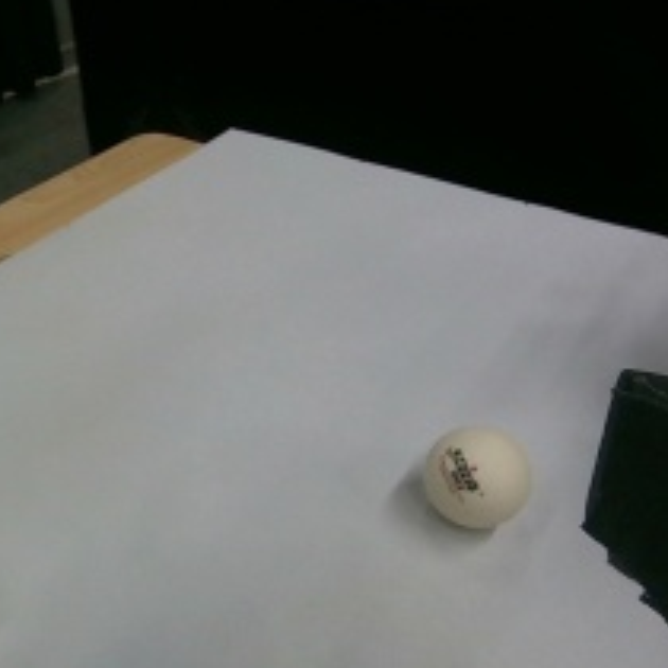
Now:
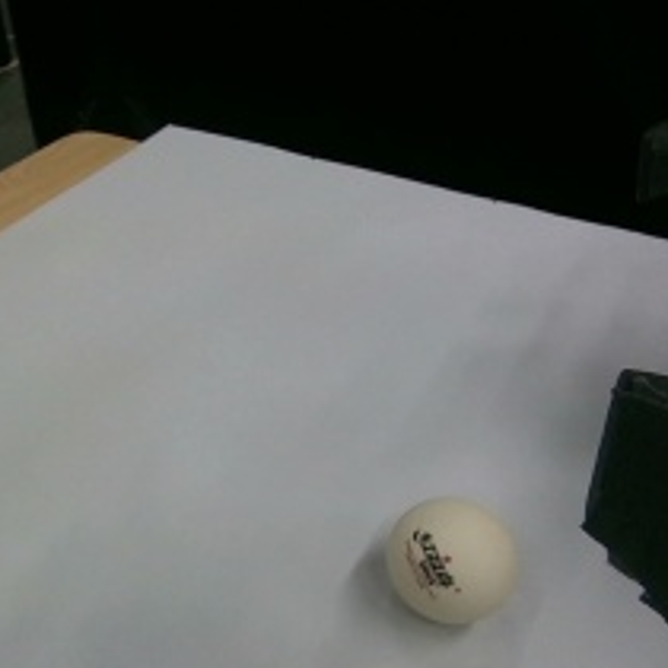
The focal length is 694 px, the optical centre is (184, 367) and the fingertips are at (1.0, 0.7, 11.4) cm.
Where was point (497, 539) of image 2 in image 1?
[516, 456]
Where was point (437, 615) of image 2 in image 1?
[464, 520]
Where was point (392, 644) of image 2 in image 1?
[424, 548]
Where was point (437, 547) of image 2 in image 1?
[466, 459]
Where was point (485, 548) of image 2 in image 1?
[505, 463]
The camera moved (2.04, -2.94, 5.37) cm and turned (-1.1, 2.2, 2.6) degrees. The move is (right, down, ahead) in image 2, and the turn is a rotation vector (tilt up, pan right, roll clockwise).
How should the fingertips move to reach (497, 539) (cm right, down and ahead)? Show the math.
Match in image 1: (516, 456)
Lens distortion: small
With the camera's turn undone = (516, 456) rotated by (1.1, -2.2, -2.6) degrees = (486, 427)
Shift in y = 427 - 539 = -112 px
Pixels from centre = 427 - 367 = 60 px
Depth = (focal length · move down - pixels from centre · move ahead) / shift = (694 · (-2.94) - 60 · 5.37) / (-112) = (-2040.36 - 322.2) / (-112) = -2362.56 / (-112) = 21.1 cm
Right of the camera = (x - centre x) · depth / focal length = (497 - 184) · 21.1 / 694 = 9.5 cm
Down from the camera = (y - centre y) · depth / focal length = (539 - 367) · 21.1 / 694 = 5.2 cm
From the fingertips = (right, down, depth) - fingertips = (9.5, 5.2, 21.1) - (1.0, 0.7, 11.4) = (8.5, 4.5, 9.7) cm
Between the fingers? no
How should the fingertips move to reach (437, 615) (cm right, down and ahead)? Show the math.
Match in image 1: (464, 520)
Lens distortion: small
With the camera's turn undone = (464, 520) rotated by (1.1, -2.2, -2.6) degrees = (439, 492)
Shift in y = 492 - 615 = -123 px
Pixels from centre = 492 - 367 = 125 px
Depth = (focal length · move down - pixels from centre · move ahead) / shift = (694 · (-2.94) - 125 · 5.37) / (-123) = (-2040.36 - 671.25) / (-123) = -2711.61 / (-123) = 22.0 cm
Right of the camera = (x - centre x) · depth / focal length = (437 - 184) · 22.0 / 694 = 8.0 cm
Down from the camera = (y - centre y) · depth / focal length = (615 - 367) · 22.0 / 694 = 7.9 cm
From the fingertips = (right, down, depth) - fingertips = (8.0, 7.9, 22.0) - (1.0, 0.7, 11.4) = (7.0, 7.2, 10.6) cm
Between the fingers? no
